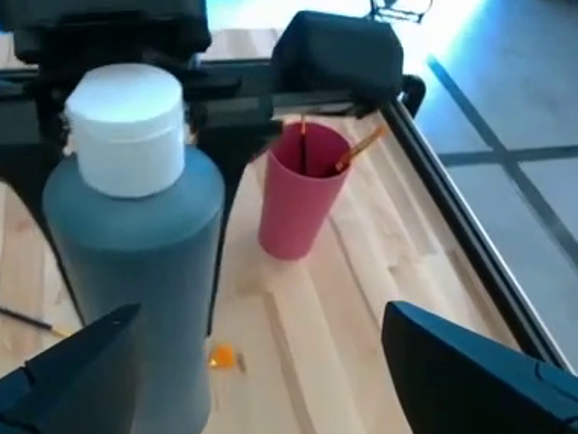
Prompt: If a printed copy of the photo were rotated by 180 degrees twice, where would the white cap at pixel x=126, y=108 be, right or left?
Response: left

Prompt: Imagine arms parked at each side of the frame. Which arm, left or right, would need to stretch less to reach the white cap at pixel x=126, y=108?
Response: left

